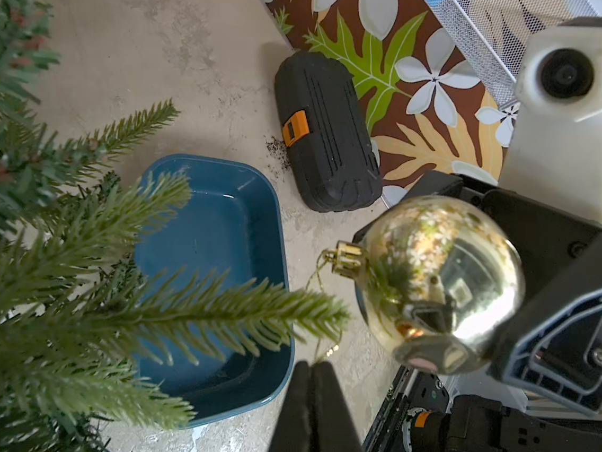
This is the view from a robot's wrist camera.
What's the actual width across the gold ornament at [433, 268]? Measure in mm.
roughly 53 millimeters
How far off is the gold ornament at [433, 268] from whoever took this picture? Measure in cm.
roughly 11.0 centimeters
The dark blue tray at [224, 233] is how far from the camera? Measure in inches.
roughly 18.0 inches
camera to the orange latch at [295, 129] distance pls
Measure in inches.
roughly 21.6 inches
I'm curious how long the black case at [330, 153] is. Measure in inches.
roughly 9.8 inches
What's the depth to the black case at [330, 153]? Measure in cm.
roughly 53.8 centimeters
